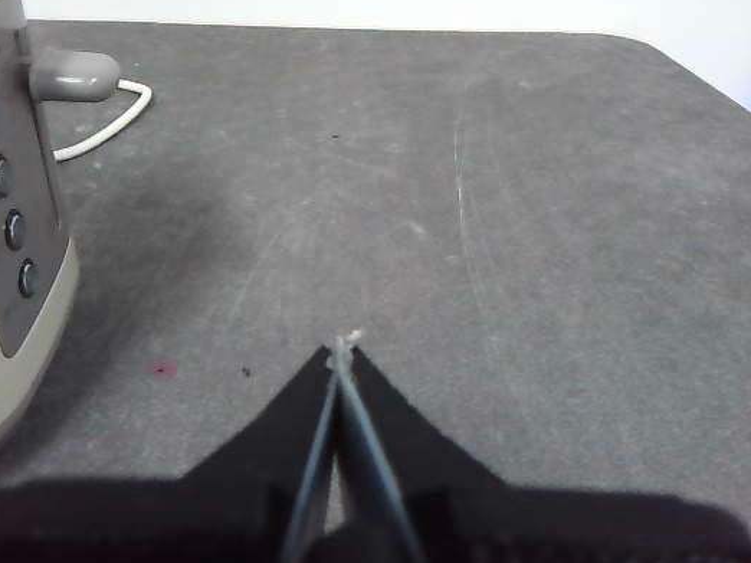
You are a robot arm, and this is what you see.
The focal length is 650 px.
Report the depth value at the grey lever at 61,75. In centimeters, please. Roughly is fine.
22 centimeters.
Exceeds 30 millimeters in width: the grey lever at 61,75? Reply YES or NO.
NO.
